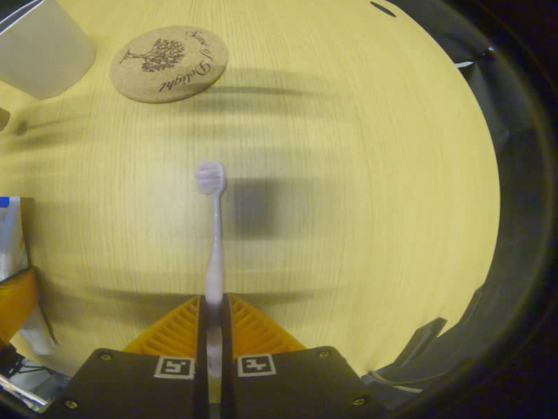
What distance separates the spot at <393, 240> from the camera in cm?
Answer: about 19.6 cm
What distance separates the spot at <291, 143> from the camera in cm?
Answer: about 17.3 cm
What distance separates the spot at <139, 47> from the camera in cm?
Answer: about 14.3 cm
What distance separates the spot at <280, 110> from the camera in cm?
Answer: about 17.2 cm
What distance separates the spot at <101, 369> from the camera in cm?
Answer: about 4.4 cm
